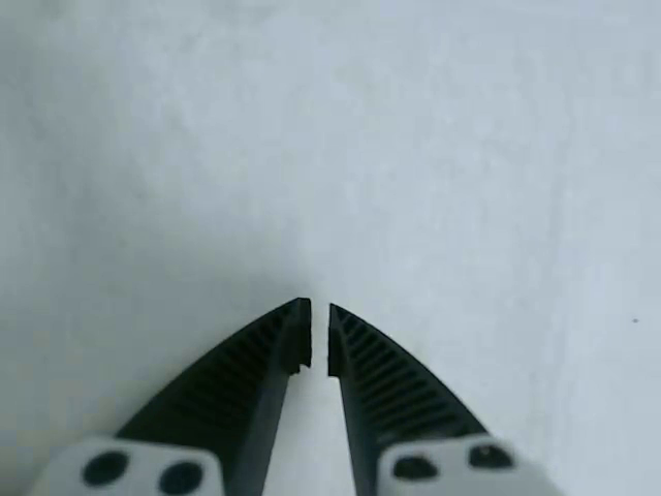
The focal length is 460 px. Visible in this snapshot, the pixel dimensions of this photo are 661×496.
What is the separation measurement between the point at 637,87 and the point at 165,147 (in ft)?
0.483

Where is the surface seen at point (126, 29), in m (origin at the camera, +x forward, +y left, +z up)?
(0.132, 0.061, 0.062)

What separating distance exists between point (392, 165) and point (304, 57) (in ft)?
0.135

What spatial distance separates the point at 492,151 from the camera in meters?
0.142

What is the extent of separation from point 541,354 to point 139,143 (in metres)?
0.132

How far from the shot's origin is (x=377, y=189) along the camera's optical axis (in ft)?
0.450

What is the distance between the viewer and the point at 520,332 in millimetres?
140

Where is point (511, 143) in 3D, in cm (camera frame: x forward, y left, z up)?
(14.3, -5.2, 3.2)

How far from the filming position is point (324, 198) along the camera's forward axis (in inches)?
5.31

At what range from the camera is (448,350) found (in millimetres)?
137

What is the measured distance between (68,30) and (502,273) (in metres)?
0.142

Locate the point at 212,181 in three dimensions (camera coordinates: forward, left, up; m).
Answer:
(0.132, 0.036, 0.019)

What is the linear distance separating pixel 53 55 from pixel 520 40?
13.7 centimetres

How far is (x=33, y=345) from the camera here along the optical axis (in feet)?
0.404

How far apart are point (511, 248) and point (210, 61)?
0.104 m

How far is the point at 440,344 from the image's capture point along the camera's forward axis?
0.137 metres

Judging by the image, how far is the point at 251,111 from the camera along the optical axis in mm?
134

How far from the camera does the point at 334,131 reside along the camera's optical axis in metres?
0.137
